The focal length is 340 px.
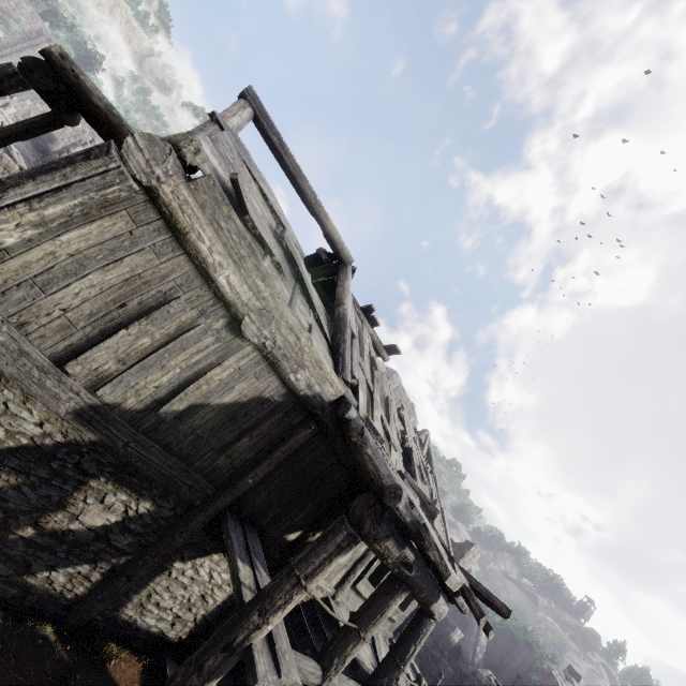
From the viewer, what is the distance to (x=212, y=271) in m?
4.71

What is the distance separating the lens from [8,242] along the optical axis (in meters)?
3.51

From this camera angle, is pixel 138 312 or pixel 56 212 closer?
pixel 56 212

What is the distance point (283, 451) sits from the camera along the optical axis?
6328mm

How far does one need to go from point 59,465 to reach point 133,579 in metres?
2.47

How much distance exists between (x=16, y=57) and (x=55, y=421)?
46349 millimetres

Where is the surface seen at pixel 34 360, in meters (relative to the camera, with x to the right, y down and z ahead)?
(-3.61, 0.21, 4.02)

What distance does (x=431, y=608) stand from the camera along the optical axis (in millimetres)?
6797

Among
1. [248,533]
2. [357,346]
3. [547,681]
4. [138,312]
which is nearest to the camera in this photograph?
[138,312]

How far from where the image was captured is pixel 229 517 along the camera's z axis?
6.01 metres

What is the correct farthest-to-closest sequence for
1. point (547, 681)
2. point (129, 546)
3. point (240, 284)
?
point (547, 681), point (129, 546), point (240, 284)

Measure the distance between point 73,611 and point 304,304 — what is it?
611 centimetres

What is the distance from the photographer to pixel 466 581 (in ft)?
19.6

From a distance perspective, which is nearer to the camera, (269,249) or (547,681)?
(269,249)

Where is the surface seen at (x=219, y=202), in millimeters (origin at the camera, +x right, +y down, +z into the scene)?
(-1655, -1885, 4586)

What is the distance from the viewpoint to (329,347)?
745cm

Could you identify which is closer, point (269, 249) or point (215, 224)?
point (215, 224)

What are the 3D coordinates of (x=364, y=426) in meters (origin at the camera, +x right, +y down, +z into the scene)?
(0.40, 1.52, 6.26)

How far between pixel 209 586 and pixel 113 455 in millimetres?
3582

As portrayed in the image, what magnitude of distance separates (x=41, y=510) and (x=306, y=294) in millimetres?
5078

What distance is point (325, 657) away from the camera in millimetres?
5617

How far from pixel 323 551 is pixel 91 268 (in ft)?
15.3

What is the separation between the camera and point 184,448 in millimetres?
5438
